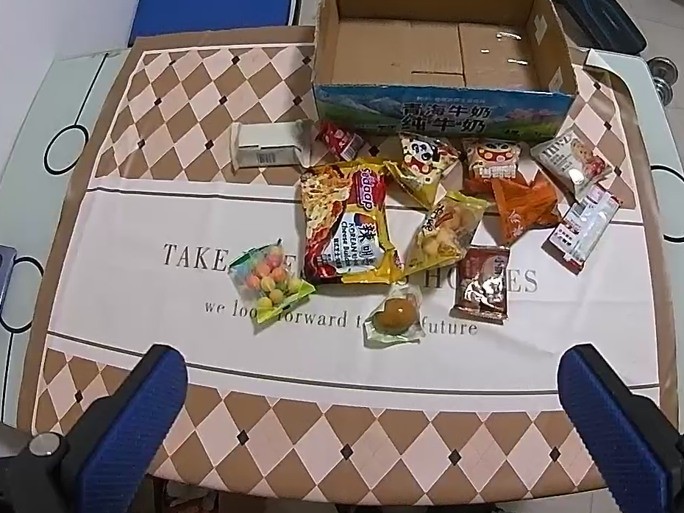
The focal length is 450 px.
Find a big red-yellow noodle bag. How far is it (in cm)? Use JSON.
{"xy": [350, 230], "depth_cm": 52.4}
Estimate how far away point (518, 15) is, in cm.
66.9
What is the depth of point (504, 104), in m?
0.525
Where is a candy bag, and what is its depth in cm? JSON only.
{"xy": [269, 282], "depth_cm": 51.5}
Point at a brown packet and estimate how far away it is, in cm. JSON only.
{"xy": [484, 285], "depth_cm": 50.8}
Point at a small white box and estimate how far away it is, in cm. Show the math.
Pixel: (269, 146)
Edge pixels: (229, 145), (317, 143)
Size in the image = sqrt((317 - 229)^2 + (145 - 143)^2) = 88 px
Physical size: about 12.0 cm
Depth = focal length * physical size / size in the image = 450 * 12.0 / 88 = 61.4 cm
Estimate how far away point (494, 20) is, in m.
0.683
